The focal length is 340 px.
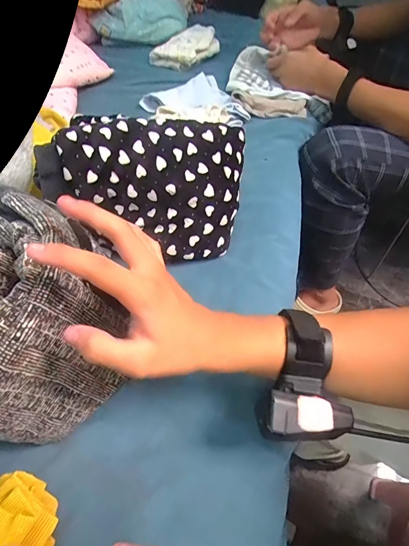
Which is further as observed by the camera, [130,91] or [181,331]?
[130,91]

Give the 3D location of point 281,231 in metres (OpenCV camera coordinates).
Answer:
(0.105, -0.056, 0.460)

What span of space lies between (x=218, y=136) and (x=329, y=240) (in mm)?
366

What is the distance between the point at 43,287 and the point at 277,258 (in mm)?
292

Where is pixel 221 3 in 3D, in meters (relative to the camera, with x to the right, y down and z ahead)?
(0.051, -0.808, 1.018)

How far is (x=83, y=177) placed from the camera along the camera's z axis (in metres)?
0.349

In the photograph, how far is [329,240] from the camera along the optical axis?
65.4cm

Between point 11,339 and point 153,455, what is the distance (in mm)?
174

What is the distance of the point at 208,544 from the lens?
27.9 cm

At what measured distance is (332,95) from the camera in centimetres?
63.4

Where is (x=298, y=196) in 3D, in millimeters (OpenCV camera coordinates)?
(145, -118, 525)

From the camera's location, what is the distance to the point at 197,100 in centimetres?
69.4

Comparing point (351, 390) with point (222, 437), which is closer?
point (351, 390)

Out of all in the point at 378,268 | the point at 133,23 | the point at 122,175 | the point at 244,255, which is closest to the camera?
the point at 122,175

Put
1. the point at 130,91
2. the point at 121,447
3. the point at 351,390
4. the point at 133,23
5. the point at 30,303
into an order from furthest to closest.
the point at 133,23, the point at 130,91, the point at 121,447, the point at 351,390, the point at 30,303

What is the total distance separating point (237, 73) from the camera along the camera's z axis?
719 mm

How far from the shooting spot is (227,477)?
30.5cm

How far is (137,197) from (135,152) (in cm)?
4.9

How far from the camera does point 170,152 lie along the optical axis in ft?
1.187

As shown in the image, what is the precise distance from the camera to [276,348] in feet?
0.855

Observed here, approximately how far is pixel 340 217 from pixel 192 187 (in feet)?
1.094

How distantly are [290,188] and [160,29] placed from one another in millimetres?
598

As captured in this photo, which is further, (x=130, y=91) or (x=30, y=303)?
(x=130, y=91)
